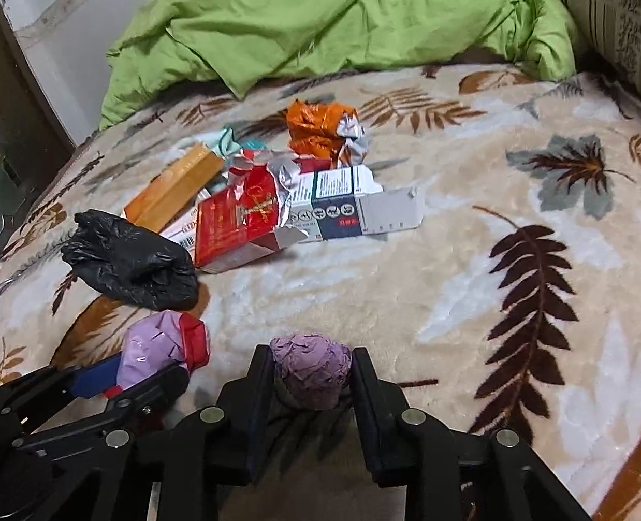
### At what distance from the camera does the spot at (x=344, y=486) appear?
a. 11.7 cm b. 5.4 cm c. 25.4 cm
a. 11.7 cm

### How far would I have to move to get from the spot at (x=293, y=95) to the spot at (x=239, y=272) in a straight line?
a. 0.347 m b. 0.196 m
a. 0.347 m

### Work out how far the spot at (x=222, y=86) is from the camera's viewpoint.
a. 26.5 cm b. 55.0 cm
b. 55.0 cm

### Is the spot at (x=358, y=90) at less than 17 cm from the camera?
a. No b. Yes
a. No

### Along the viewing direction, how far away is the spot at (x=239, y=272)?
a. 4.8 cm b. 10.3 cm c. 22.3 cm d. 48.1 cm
c. 22.3 cm

